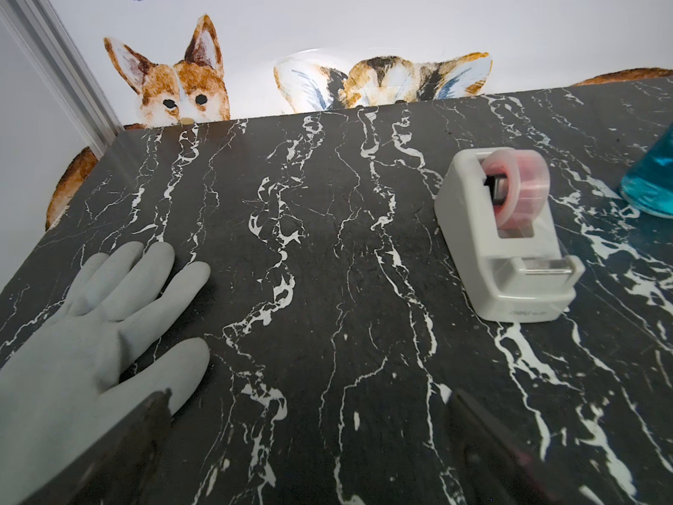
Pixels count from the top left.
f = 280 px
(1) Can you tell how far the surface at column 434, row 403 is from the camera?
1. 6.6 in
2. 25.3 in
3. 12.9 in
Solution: 1. 6.6 in
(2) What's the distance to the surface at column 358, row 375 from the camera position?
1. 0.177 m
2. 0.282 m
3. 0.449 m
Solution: 1. 0.177 m
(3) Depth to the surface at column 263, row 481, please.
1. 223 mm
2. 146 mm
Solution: 2. 146 mm
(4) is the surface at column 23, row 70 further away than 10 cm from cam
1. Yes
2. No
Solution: 1. Yes
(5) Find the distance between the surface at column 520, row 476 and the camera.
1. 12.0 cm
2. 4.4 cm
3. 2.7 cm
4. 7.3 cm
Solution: 4. 7.3 cm
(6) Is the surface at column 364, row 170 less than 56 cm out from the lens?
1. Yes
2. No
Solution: 1. Yes
